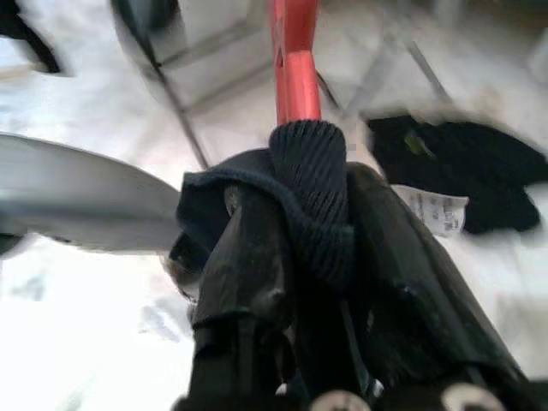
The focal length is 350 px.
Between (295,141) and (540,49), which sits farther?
(540,49)

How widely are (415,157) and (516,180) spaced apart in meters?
0.248

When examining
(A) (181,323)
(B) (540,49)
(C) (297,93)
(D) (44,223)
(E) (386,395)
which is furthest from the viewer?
(B) (540,49)

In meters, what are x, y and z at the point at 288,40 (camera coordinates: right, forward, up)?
(0.004, 0.105, 0.048)

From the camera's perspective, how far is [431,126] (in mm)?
931

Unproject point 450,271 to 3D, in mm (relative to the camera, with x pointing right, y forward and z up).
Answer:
(33, 64, -14)

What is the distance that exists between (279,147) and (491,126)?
105.1 centimetres

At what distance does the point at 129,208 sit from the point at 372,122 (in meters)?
0.809

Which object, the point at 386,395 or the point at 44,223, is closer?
the point at 386,395

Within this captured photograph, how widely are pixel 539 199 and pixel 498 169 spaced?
117mm

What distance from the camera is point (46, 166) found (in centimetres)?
27.5

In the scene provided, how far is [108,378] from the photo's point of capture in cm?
77.2

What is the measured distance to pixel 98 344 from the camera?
0.811 meters

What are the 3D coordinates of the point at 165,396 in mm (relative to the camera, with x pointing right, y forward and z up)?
(-232, 736, -423)

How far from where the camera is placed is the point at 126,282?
876 millimetres

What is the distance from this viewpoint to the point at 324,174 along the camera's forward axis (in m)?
0.069

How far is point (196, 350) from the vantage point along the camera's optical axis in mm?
70

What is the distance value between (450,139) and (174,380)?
0.890 metres

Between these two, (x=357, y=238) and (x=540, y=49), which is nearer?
(x=357, y=238)

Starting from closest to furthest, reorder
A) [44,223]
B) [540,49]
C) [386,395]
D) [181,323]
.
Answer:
1. [386,395]
2. [44,223]
3. [181,323]
4. [540,49]

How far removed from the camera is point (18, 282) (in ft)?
3.025

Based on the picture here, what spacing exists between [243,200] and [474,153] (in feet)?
3.177

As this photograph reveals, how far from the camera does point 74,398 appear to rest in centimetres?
76.3
